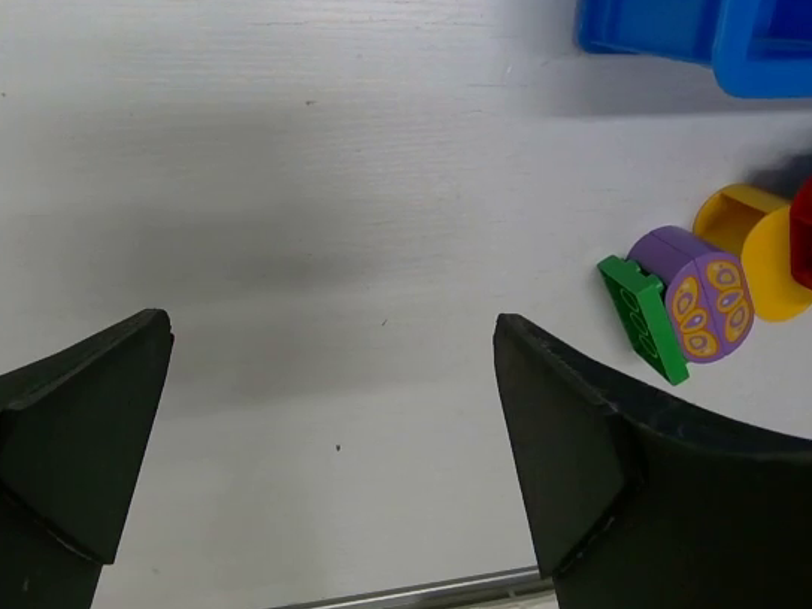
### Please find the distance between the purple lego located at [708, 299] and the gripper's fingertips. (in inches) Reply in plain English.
The purple lego located at [708, 299] is 7.9 in away.

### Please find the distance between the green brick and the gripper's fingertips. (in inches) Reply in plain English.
The green brick is 6.8 in away.

